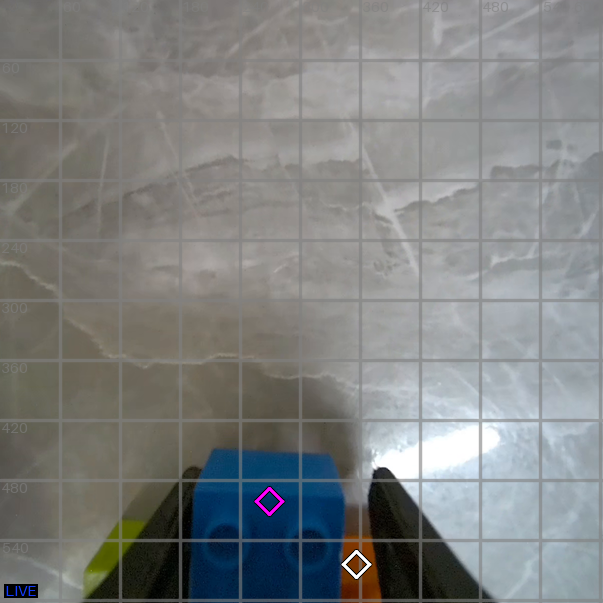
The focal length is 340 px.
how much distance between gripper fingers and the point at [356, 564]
3.1 centimeters
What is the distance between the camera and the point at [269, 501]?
7.0 centimeters
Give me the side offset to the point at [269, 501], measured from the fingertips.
Left: 0.4 centimeters
